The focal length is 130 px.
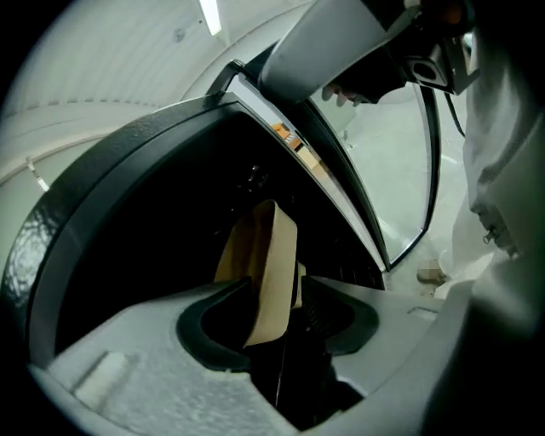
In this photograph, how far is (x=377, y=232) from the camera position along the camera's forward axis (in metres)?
0.309

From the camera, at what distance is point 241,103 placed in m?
0.130

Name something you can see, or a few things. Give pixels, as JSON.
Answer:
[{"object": "tan container", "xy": [266, 265]}]
